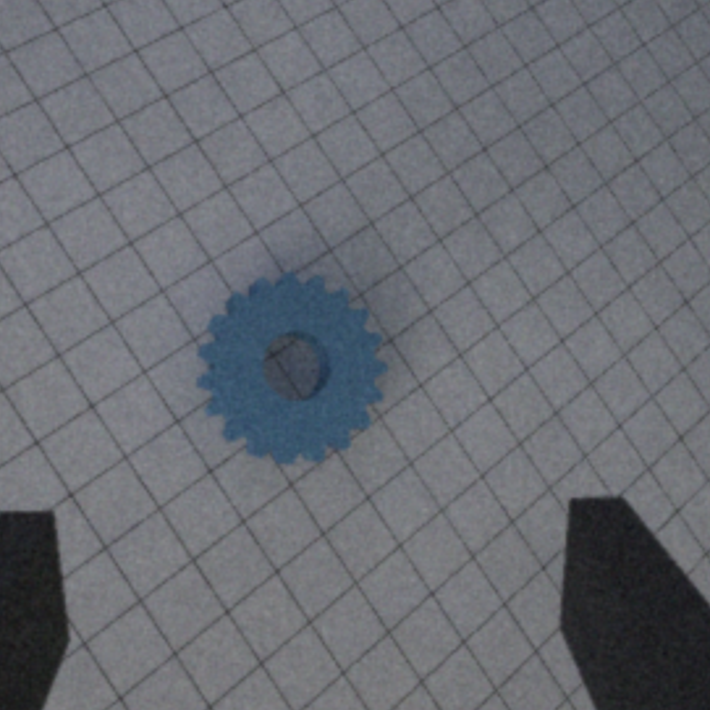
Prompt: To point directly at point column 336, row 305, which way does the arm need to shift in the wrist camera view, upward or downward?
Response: up

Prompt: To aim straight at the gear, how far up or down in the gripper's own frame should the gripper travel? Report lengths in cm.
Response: up 0.3 centimeters

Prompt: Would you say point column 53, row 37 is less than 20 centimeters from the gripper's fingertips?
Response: yes

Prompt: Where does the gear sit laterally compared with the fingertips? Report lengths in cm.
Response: right 0.5 centimeters

